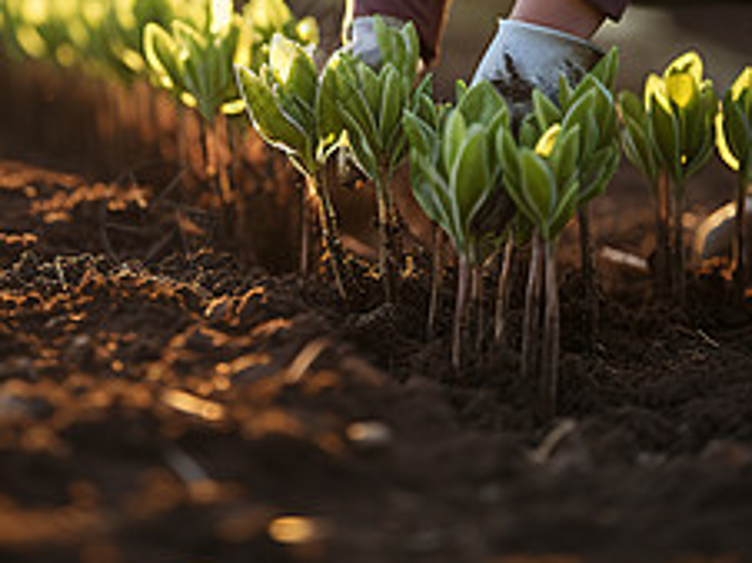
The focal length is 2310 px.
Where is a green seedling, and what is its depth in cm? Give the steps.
Pixel: (547, 221)
Opposite edges: (537, 94), (547, 414)
Size in the image = sqrt((547 - 537)^2 + (414 - 94)^2) = 320 px
Actual size: about 27.8 cm
Depth = focal length * actual size / size in the image = 2310 * 27.8 / 320 = 200.7 cm
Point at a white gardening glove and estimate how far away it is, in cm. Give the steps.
Pixel: (534, 61)
Opposite edges: (474, 71), (600, 51)
Size in the image = sqrt((600 - 474)^2 + (71 - 51)^2) = 128 px
Actual size: about 12.0 cm
Depth = focal length * actual size / size in the image = 2310 * 12.0 / 128 = 216.6 cm
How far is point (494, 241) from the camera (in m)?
2.08
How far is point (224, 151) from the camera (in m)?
2.48
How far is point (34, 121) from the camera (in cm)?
328.2
